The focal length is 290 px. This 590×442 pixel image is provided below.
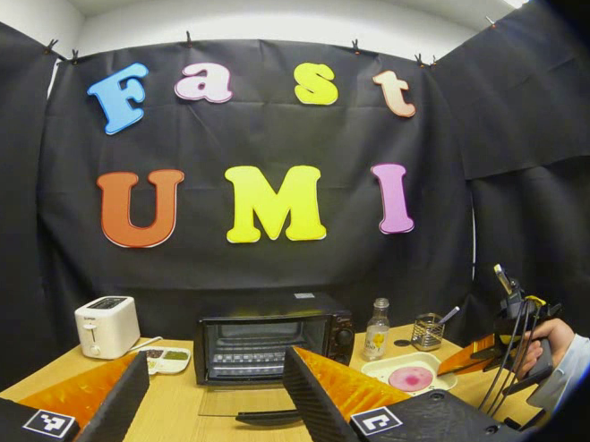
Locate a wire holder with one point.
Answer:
(426, 333)

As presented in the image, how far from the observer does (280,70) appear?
3.377ft

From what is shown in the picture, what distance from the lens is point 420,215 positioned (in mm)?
1051

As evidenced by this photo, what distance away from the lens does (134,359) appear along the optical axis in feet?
0.364

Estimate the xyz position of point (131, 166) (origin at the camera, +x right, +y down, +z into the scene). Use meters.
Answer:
(-0.558, -0.225, 0.862)

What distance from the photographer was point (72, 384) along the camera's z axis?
7.2 cm

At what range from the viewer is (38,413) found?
41 mm

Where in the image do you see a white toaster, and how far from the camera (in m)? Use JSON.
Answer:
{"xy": [107, 327], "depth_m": 0.536}

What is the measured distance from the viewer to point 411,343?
0.731 metres

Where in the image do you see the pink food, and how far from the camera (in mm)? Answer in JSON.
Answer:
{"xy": [411, 379], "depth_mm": 514}

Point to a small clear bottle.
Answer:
(376, 331)

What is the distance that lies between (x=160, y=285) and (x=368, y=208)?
2.541 ft

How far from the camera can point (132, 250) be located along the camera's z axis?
0.824m

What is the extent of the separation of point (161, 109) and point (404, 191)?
3.203ft

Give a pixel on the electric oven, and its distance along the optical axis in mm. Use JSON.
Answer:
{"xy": [274, 336], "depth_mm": 724}

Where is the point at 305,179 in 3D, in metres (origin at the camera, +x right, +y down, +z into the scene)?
(0.041, -0.162, 0.981)

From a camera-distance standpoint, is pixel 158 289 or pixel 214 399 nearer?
pixel 214 399

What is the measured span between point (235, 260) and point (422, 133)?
95.4cm

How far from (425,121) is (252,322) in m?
1.144

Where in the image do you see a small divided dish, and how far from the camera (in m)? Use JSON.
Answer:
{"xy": [167, 360], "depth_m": 0.597}

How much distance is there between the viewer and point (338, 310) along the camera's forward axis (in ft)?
1.899

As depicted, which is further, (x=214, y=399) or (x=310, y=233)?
(x=310, y=233)

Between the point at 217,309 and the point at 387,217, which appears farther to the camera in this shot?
the point at 387,217
